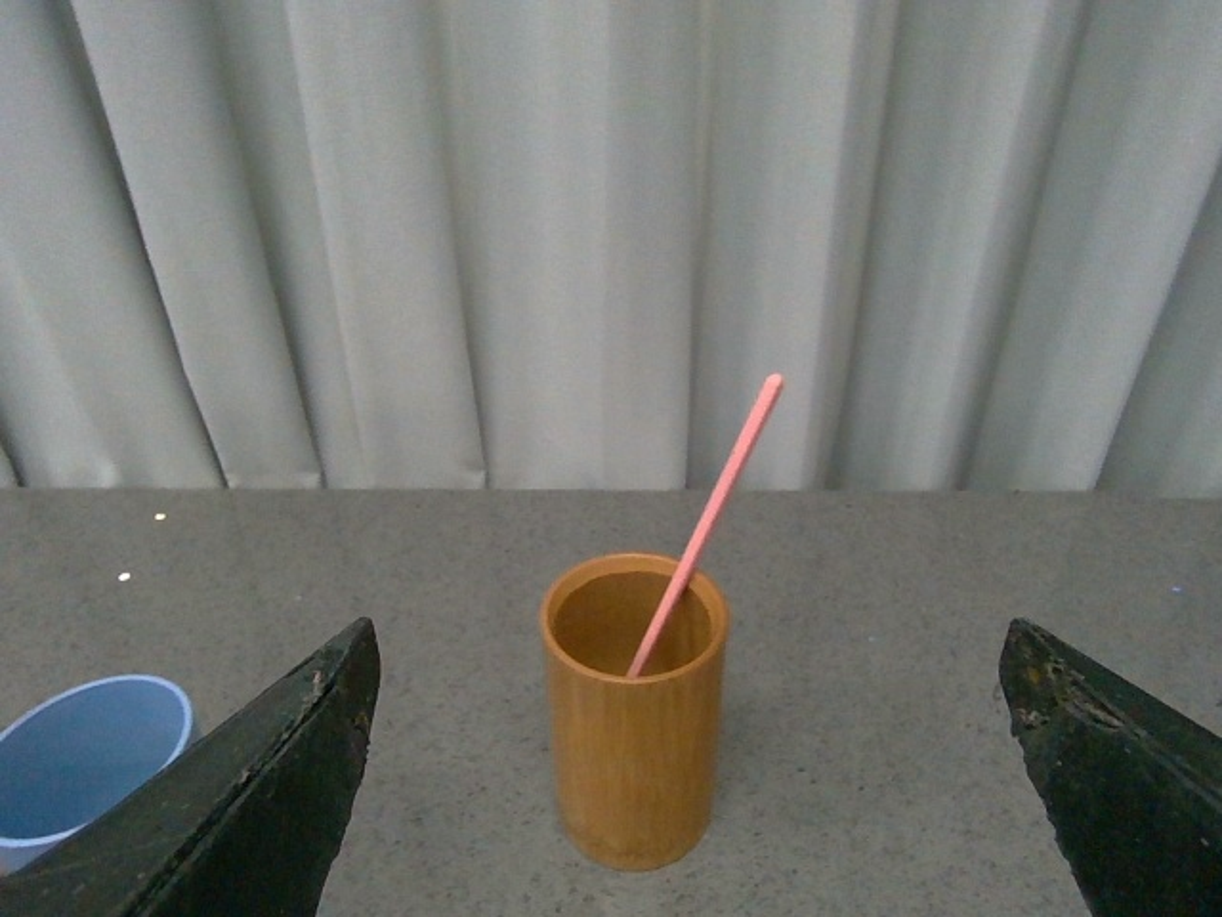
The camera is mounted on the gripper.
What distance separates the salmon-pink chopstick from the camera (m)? 0.336 m.
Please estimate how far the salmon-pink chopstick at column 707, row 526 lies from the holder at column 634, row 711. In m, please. 0.086 m.
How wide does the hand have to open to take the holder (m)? 0.071 m.
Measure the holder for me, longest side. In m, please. 0.146 m.
